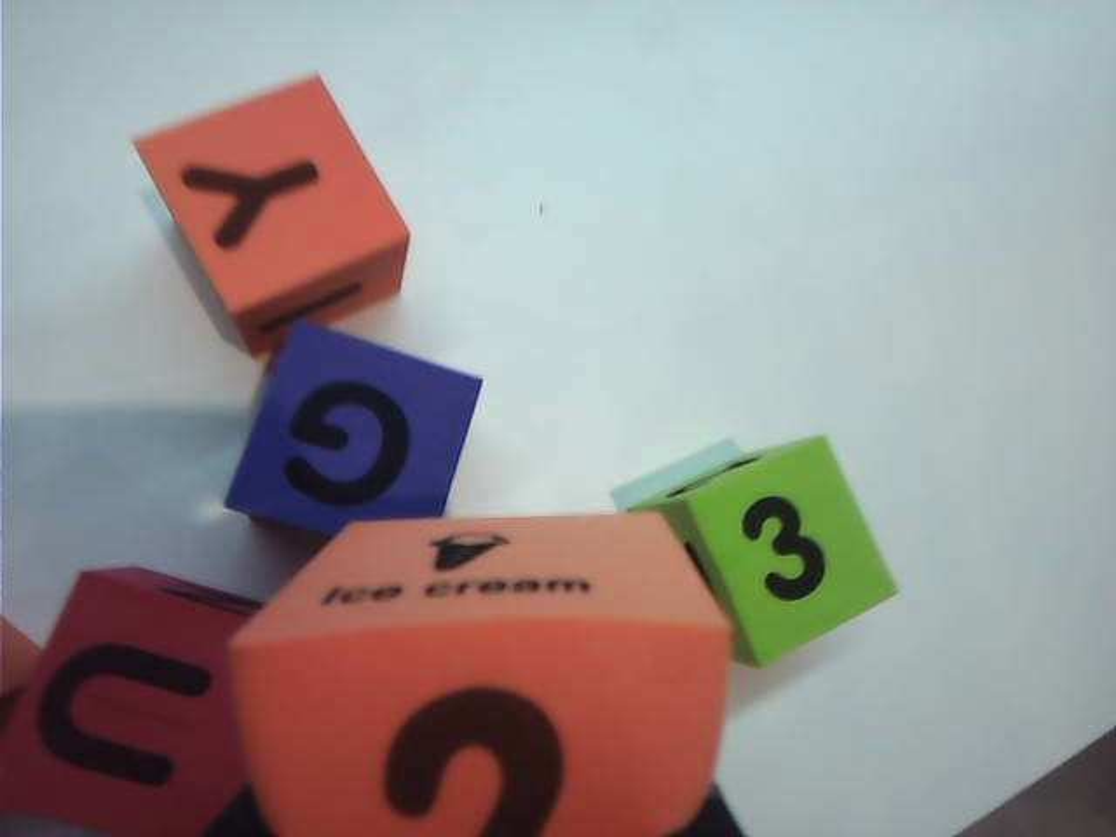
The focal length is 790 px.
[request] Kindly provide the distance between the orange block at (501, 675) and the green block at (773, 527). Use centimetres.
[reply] Roughly 16.2 centimetres.
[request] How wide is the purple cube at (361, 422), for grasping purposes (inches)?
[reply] Roughly 1.9 inches.
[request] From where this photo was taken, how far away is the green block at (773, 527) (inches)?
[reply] Roughly 8.8 inches.
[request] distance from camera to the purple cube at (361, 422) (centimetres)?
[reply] Roughly 20.0 centimetres.
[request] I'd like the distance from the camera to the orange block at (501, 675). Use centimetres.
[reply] Roughly 7.6 centimetres.
